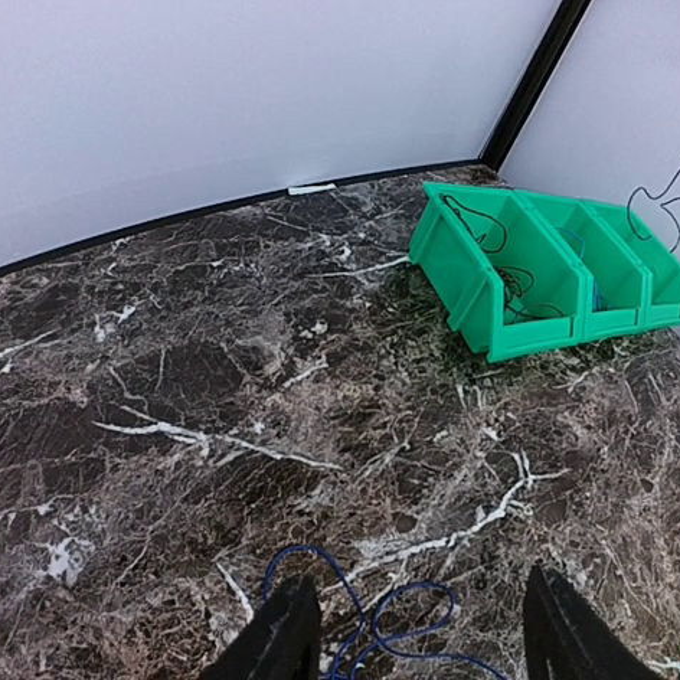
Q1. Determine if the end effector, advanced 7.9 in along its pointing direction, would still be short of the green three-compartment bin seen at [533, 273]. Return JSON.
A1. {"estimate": true}

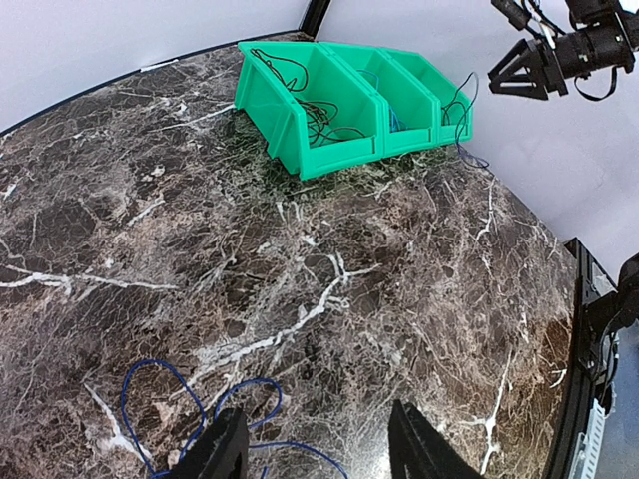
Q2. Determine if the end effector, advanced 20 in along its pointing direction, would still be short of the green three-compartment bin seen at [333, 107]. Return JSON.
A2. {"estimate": false}

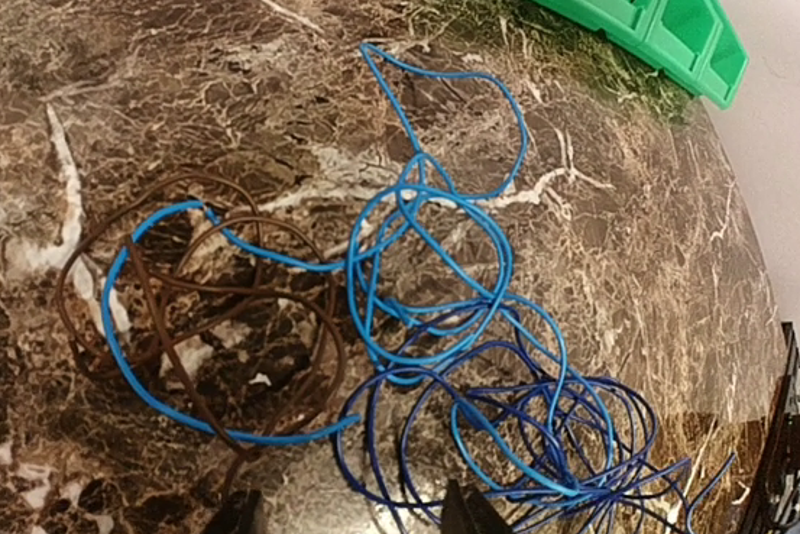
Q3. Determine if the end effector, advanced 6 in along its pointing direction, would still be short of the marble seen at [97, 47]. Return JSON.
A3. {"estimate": false}

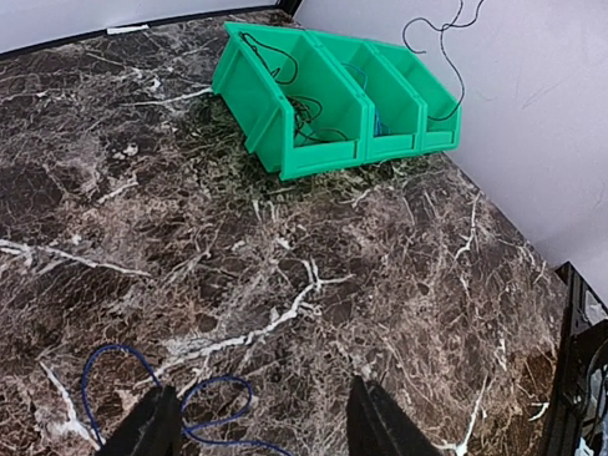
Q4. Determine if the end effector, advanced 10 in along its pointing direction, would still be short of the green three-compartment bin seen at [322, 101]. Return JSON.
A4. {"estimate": true}

